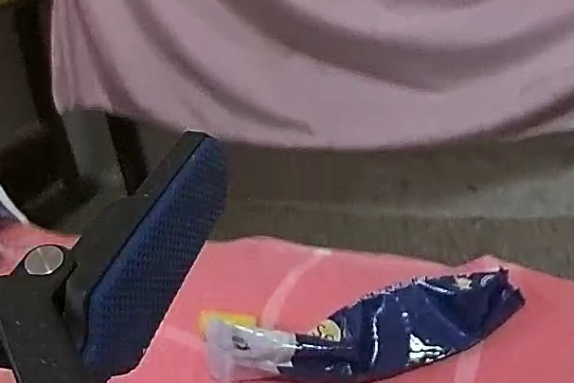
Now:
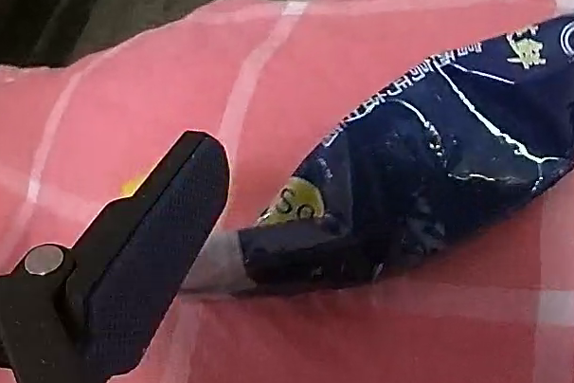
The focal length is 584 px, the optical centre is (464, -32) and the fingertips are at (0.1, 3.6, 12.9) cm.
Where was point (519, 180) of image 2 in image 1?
[448, 344]
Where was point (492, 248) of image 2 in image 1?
[420, 377]
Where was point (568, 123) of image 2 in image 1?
[478, 321]
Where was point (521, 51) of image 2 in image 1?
[459, 282]
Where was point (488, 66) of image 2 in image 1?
[442, 285]
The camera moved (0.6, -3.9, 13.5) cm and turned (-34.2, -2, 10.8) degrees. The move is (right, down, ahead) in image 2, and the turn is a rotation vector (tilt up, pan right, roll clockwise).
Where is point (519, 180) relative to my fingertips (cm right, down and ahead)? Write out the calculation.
Same point in image 1: (448, 344)
Lens distortion: too large to triangulate
Depth ~ 13.5 cm
Right of the camera ~ 1.3 cm
Down from the camera ~ 5.2 cm
Offset = (right, down, depth) - fingertips = (1.3, 5.2, 13.5) - (0.1, 3.6, 12.9) = (1.2, 1.6, 0.6) cm
Is that point where the fingertips would close? maybe
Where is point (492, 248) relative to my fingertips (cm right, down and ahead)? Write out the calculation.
Same point in image 1: (420, 377)
Lens distortion: too large to triangulate
Depth ~ 13.1 cm
Right of the camera ~ 0.7 cm
Down from the camera ~ 6.9 cm
Offset = (right, down, depth) - fingertips = (0.7, 6.9, 13.1) - (0.1, 3.6, 12.9) = (0.6, 3.3, 0.2) cm
Is that point where the fingertips would close? no
